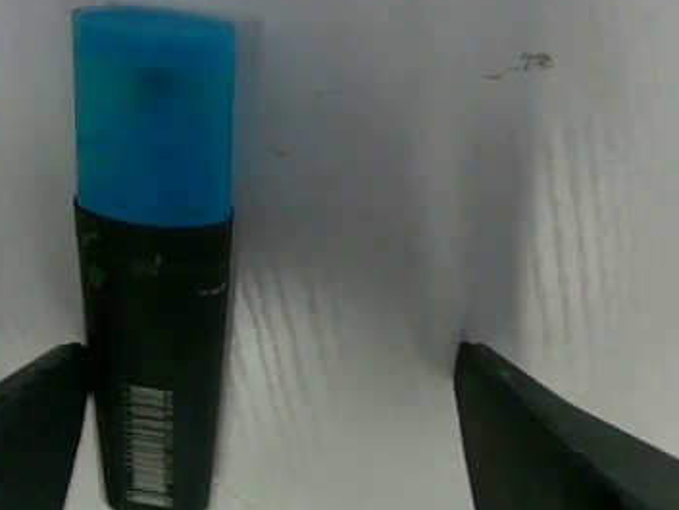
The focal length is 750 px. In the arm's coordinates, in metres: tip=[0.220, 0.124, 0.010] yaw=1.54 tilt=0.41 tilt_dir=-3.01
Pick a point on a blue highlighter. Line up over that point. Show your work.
Blue highlighter: pixel (150, 68)
Going straight down, the gripper lands at: (284, 352)
Gap right in the image ≈ -0.019 m
Gap up in the image ≈ 0.060 m
Image right, in the arm's axes = (cos(yaw), sin(yaw)) = (cos(1.54), sin(1.54)) = (0.031, 1.000)
Image up, in the arm's axes = (-sin(yaw), cos(yaw)) = (-1.000, 0.031)
Move = gap right × image right + gap up × image up = -0.019 × (0.031, 1.000) + 0.060 × (-1.000, 0.031) = (-0.061, -0.017) m
Target = tip + move = (0.220, 0.124) + (-0.061, -0.017) = (0.159, 0.107) m
Length of the move = √((-0.061)² + (-0.017)²) = 0.063 m
Already lined up (within 0.02 m)? 0.063 ≥ 0.02, so no
